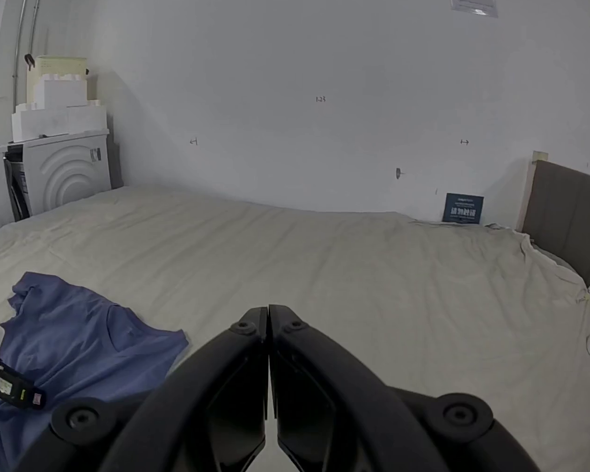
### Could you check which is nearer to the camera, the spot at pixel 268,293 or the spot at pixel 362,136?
the spot at pixel 268,293

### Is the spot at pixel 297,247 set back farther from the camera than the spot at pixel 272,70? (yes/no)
no

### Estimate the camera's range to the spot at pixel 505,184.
0.89 meters

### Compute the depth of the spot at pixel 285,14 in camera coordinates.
0.85 meters

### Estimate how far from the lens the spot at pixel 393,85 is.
0.88 meters

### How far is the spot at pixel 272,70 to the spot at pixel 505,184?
1.11 meters

